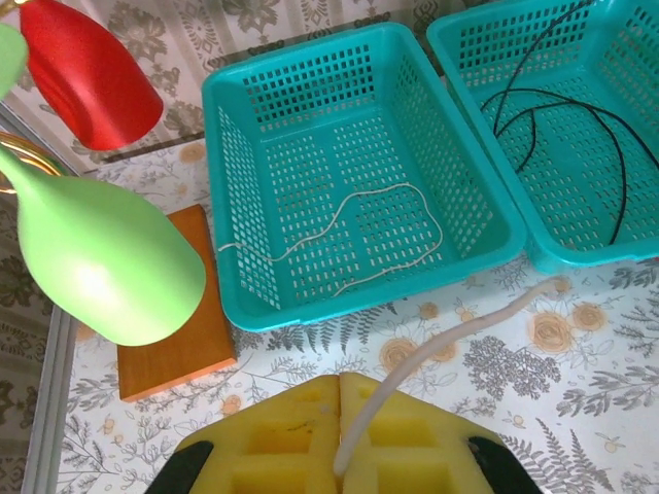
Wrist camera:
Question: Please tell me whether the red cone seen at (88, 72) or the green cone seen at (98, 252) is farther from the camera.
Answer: The red cone

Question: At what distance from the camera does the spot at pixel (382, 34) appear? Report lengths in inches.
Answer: 19.4 in

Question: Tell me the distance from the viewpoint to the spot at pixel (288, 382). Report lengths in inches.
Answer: 15.8 in

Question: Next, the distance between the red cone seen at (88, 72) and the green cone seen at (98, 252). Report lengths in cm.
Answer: 18.3 cm

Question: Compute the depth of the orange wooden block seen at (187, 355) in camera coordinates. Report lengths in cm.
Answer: 41.1 cm

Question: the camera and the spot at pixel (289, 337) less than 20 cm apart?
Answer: No

